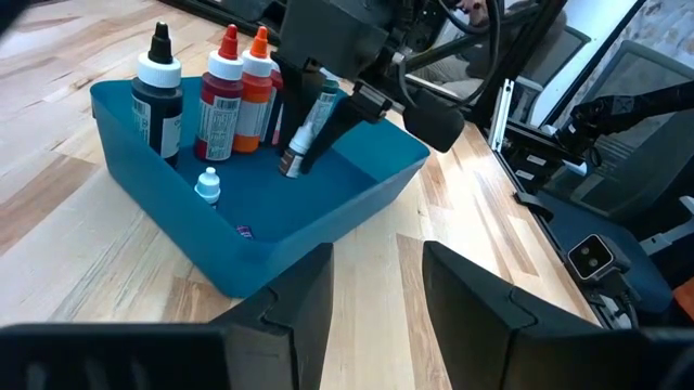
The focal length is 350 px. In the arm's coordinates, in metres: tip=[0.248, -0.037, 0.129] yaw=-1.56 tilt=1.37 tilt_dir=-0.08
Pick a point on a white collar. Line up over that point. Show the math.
White collar: at (159, 73)
Where the gripper would land: below the picture
Error right in the picture ≈ -0.137 m
Error up in the picture ≈ 0.167 m
Picture right, in the arm's axes = (cos(yaw), sin(yaw)) = (cos(-1.56), sin(-1.56)) = (0.011, -1.000)
Picture up, in the arm's axes = (-sin(yaw), cos(yaw)) = (1.000, 0.011)
Move = error right × picture right + error up × picture up = -0.137 × (0.011, -1.000) + 0.167 × (1.000, 0.011) = (0.165, 0.139) m
Target = tip + move = (0.248, -0.037) + (0.165, 0.139) = (0.413, 0.102) m
Distance to move = √(0.165² + 0.139²) = 0.216 m
Lined up already (within 0.02 m)? 0.216 ≥ 0.02, so no
